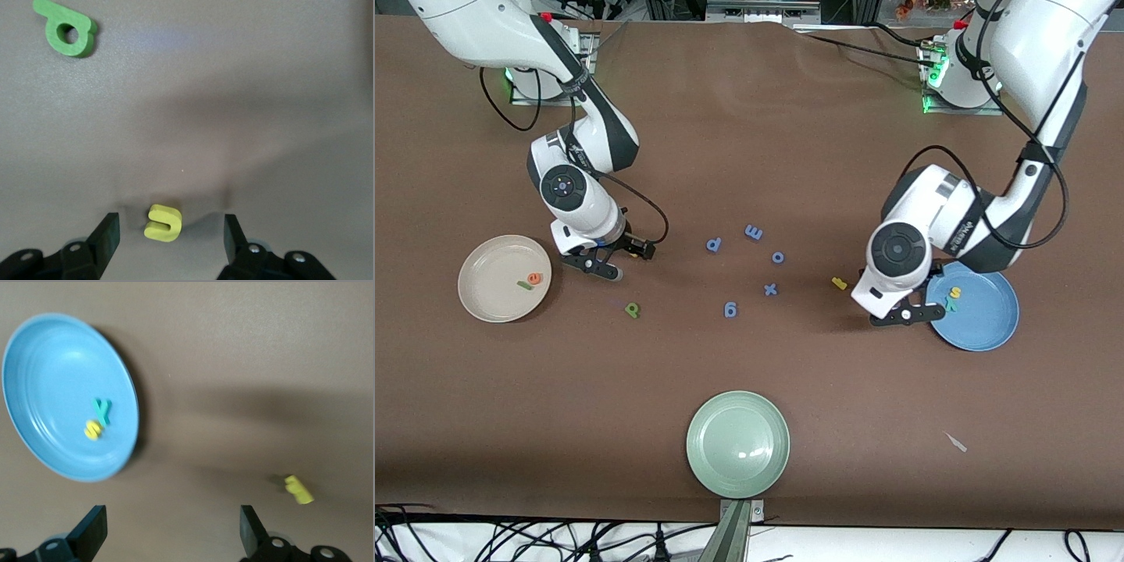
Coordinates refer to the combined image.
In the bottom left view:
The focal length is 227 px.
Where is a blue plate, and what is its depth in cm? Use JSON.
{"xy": [70, 396], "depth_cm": 28.5}
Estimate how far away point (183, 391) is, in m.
0.244
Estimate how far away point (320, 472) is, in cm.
22.5
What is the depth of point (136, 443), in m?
0.281
